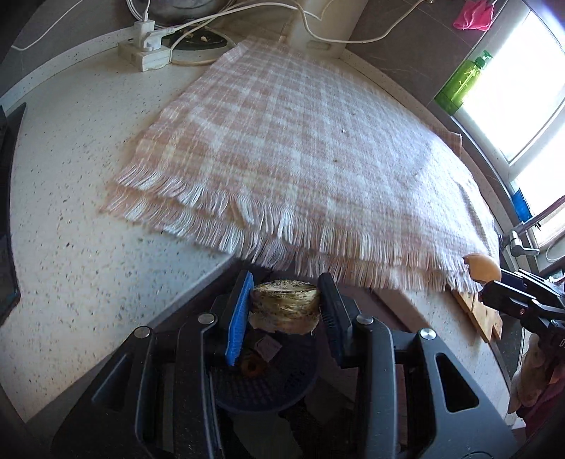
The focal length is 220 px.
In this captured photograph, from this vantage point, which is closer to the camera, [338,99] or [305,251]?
[305,251]

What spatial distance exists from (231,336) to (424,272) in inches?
8.62

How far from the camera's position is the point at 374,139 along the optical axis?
293mm

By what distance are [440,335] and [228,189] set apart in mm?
275

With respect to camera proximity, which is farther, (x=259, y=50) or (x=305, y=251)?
(x=259, y=50)

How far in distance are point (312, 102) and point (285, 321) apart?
0.298 metres

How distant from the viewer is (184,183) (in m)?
0.159

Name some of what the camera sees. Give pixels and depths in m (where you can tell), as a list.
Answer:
- dark mesh trash basket [261, 388]
- pink-and-white checked cloth [300, 141]: 0.225 m
- wooden board [480, 311]
- green bottle [463, 81]
- white power strip [145, 53]

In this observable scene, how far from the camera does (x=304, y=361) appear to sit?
39.5cm

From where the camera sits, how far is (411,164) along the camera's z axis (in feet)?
0.964

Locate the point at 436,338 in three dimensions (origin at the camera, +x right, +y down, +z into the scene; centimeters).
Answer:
(5.7, 4.2, 5.7)

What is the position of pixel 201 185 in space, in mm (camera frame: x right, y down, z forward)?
(-66, -30, 164)

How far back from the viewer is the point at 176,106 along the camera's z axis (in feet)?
0.612

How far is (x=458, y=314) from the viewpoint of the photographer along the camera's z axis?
0.652 feet

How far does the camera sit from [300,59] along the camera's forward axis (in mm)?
383

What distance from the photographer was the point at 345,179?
0.716 ft

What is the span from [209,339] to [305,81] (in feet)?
1.298
